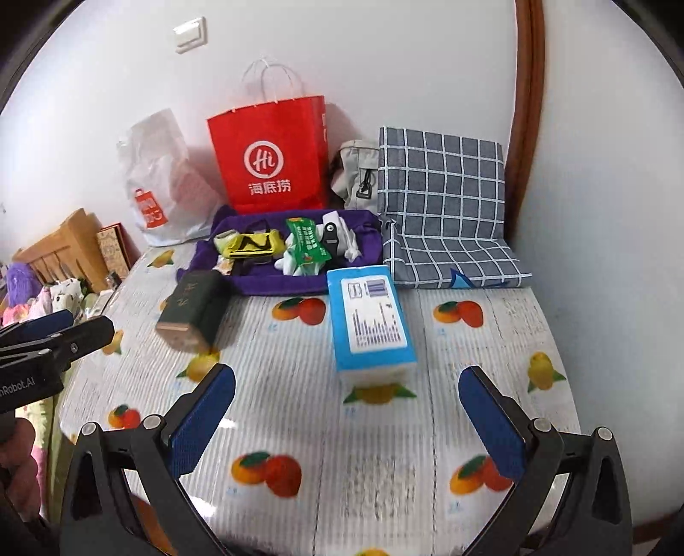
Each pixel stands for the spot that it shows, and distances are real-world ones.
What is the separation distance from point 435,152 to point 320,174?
237mm

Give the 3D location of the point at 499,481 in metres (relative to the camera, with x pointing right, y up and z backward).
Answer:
(0.175, -0.218, -0.204)

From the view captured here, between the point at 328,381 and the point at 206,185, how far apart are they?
20.16 inches

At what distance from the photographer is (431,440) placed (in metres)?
0.254

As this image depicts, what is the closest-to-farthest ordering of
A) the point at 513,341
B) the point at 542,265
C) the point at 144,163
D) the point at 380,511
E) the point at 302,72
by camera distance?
the point at 380,511 → the point at 513,341 → the point at 144,163 → the point at 302,72 → the point at 542,265

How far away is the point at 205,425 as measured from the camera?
7.6 cm

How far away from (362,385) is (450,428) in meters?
0.119

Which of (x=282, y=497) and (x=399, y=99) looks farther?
(x=399, y=99)

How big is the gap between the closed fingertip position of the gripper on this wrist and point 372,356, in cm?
15.3

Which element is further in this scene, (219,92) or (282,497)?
(219,92)

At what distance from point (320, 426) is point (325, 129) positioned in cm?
56.3

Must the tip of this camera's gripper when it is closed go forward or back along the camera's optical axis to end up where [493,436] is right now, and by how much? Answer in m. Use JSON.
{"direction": "back", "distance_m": 0.057}

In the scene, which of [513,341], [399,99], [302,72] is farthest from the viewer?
[399,99]

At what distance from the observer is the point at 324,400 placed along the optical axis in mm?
298

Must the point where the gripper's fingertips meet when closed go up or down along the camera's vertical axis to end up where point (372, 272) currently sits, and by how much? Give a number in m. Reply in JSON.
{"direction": "up", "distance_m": 0.062}

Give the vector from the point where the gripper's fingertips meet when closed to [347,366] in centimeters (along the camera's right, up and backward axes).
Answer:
(-0.1, -4.3, -14.1)

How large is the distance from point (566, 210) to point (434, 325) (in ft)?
1.360

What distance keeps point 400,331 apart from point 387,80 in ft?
1.770

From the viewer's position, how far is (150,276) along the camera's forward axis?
47.6 centimetres

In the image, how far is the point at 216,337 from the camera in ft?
1.206

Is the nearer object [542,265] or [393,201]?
[393,201]

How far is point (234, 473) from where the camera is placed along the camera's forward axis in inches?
8.99

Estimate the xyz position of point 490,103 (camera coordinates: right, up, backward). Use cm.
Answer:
(35.0, 46.1, -45.3)

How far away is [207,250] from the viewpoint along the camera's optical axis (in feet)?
1.546

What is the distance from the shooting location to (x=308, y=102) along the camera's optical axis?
394mm

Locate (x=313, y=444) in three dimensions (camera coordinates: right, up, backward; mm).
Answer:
(-38, -173, -260)

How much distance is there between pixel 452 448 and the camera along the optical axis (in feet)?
0.799
